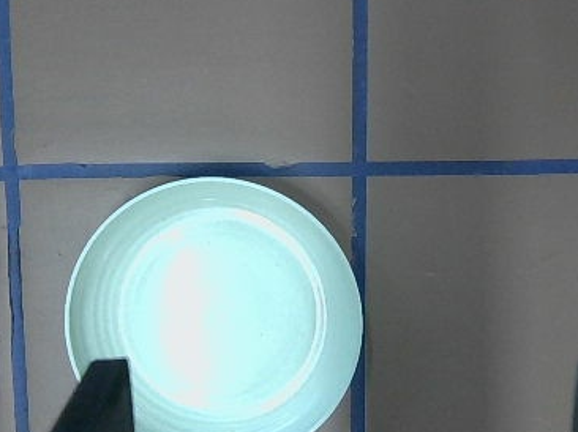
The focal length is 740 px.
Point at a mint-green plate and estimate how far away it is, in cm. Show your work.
Location: (210, 283)
Edge pixels: (118, 209), (314, 429)
Size in pixels = √((314 - 118)² + (429 - 209)²) = 295 px
Actual size ≈ 20.0 cm
Distance = focal length · actual size / size in pixels = 740 · 20.0 / 295 = 50.2 cm
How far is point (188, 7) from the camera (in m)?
0.492
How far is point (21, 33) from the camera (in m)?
0.497
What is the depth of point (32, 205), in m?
0.510
